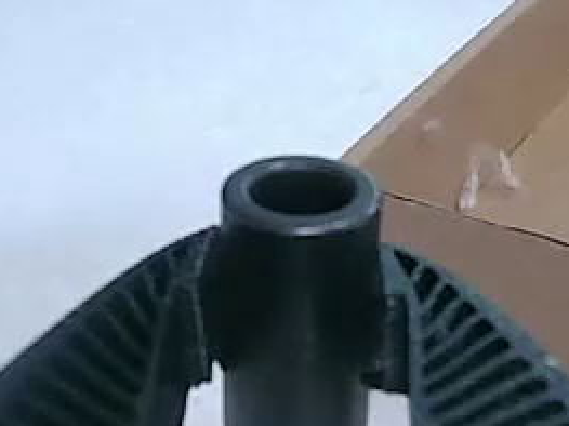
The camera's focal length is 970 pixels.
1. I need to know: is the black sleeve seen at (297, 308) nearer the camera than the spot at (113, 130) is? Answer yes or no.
Yes
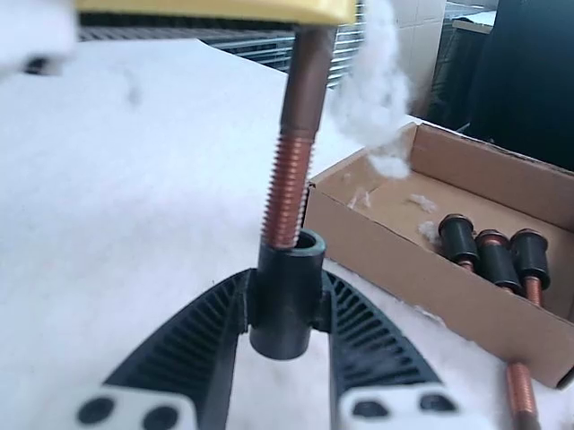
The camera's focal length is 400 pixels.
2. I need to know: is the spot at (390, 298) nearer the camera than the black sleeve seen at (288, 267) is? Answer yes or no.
No
